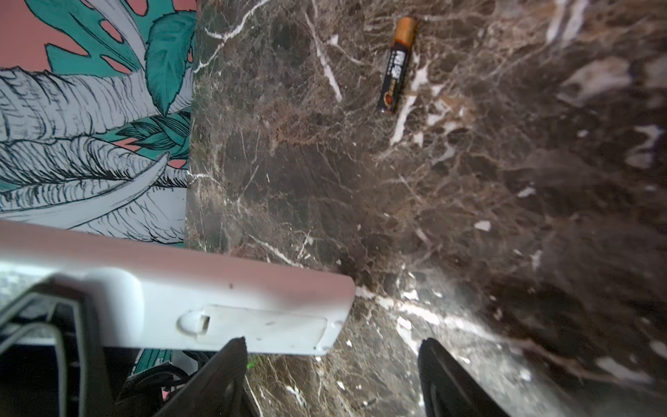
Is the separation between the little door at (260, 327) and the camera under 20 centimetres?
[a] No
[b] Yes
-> b
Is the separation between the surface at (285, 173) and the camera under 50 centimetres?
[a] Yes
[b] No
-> a
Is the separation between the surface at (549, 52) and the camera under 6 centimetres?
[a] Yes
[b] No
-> b
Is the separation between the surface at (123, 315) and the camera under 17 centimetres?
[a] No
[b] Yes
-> b
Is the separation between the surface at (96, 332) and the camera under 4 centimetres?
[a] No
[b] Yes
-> a
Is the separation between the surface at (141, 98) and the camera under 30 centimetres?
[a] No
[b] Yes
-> a
